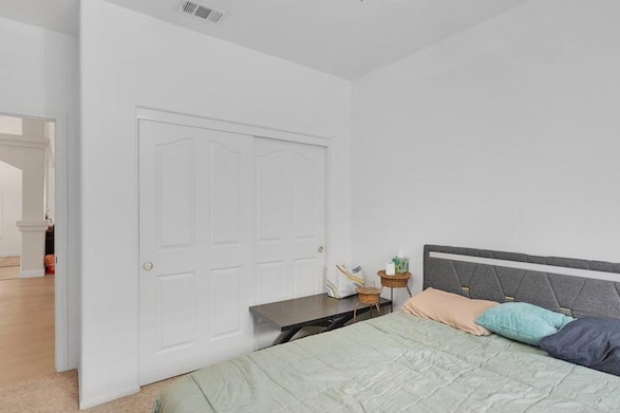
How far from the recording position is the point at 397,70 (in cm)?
312

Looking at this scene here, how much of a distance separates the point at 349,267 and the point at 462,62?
208 centimetres

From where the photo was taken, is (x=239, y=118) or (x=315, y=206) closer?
(x=239, y=118)

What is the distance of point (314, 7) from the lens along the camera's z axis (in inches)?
92.7

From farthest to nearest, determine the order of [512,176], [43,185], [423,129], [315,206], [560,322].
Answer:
[43,185] → [315,206] → [423,129] → [512,176] → [560,322]

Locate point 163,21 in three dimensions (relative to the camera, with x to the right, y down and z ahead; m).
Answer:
(-1.09, -1.37, 2.55)

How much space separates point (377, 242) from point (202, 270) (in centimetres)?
165

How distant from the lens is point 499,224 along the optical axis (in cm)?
236

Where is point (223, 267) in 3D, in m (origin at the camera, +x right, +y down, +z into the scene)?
(-0.72, 0.51, 2.82)

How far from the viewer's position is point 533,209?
2178mm

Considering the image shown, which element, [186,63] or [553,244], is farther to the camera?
[186,63]

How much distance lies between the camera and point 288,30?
265 cm

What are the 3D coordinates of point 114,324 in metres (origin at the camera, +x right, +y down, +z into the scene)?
(-1.33, 0.81, 2.32)

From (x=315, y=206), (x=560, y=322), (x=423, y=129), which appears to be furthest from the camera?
(x=315, y=206)

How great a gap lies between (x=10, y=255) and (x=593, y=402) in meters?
11.1

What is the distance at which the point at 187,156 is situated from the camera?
267cm

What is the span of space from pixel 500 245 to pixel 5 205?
418 inches

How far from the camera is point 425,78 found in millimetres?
2881

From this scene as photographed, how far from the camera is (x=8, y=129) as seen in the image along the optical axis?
22.6 feet

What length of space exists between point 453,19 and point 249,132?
1798 mm

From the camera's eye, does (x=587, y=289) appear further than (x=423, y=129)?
No

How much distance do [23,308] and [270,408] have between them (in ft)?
14.6

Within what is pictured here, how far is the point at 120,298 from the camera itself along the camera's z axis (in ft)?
7.69
